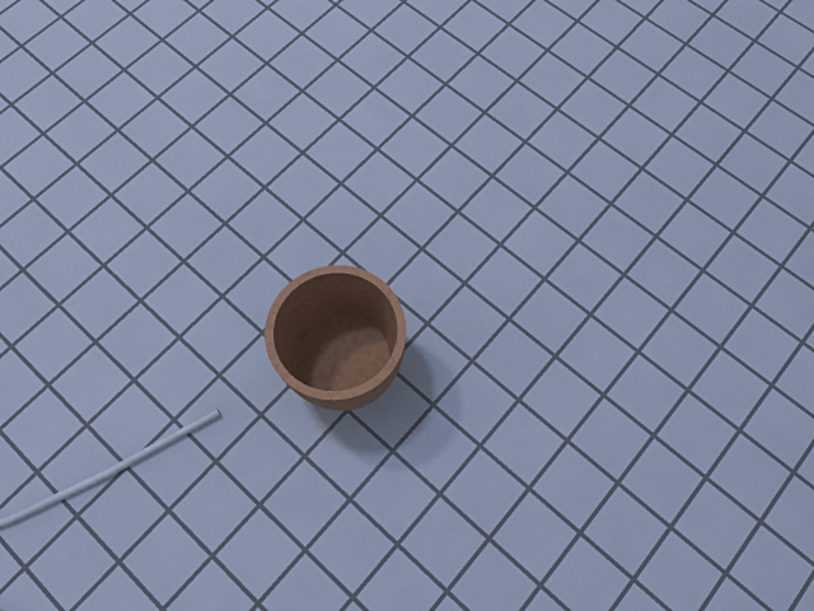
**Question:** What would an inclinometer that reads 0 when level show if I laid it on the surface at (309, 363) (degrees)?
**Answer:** 0

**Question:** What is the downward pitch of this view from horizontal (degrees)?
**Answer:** 70

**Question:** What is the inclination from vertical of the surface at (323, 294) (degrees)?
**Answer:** 5

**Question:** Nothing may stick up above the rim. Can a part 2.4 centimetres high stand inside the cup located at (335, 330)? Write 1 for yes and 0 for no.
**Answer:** 1

